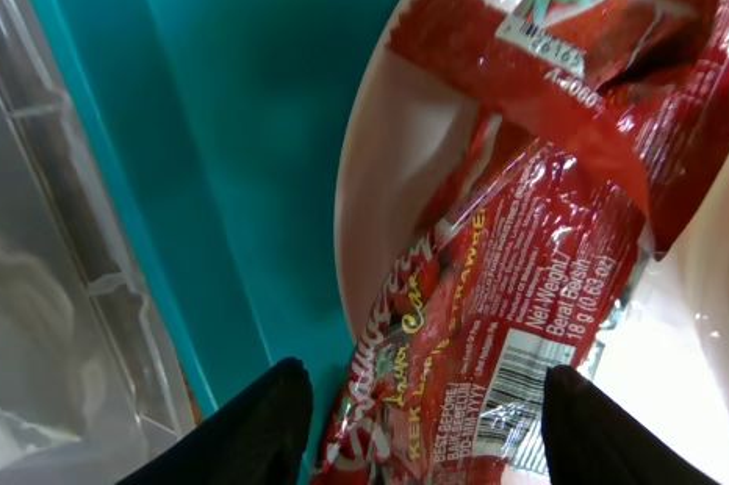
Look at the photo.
If this photo were printed on thin paper and viewed from the front, which side would the teal tray at x=213, y=17 be on, left or right?
1) right
2) left
-> 2
Of left or right, which half of the picture lacks the red wrapper at x=623, y=102?
1) right
2) left
-> 2
